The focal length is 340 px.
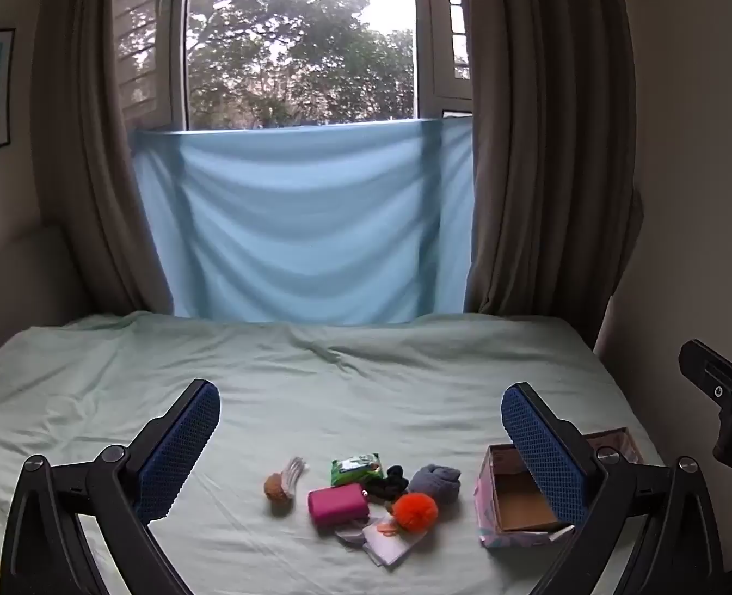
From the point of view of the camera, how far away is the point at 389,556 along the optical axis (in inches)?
16.49

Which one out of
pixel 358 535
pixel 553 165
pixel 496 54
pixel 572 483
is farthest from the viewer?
pixel 553 165

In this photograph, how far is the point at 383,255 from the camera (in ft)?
3.801

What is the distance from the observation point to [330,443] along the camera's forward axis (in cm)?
64.4

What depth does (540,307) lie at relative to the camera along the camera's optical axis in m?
1.042

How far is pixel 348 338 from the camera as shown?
2.996 ft

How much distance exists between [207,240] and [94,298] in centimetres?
55.3

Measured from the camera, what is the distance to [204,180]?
1.040 meters

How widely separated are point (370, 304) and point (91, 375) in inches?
39.39

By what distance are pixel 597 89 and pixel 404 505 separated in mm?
1170

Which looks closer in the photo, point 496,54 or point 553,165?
point 496,54

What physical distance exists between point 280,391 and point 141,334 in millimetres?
575

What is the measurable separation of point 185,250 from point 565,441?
1340 mm

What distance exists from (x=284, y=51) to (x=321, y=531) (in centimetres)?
132.4

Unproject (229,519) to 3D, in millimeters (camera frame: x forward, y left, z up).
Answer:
(471, 244, -401)

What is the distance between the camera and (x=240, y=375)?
2.708 feet

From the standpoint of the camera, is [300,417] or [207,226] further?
[207,226]

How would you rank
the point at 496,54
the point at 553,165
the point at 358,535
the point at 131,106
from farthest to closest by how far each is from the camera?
the point at 131,106 > the point at 553,165 > the point at 496,54 > the point at 358,535

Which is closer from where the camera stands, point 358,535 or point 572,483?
point 572,483

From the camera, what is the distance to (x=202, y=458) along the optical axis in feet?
1.920

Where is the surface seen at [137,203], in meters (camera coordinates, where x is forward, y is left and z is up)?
(0.961, 0.814, 0.334)

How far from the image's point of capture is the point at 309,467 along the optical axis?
59.1 cm

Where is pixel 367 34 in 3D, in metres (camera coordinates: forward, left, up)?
(0.866, -0.007, 0.879)
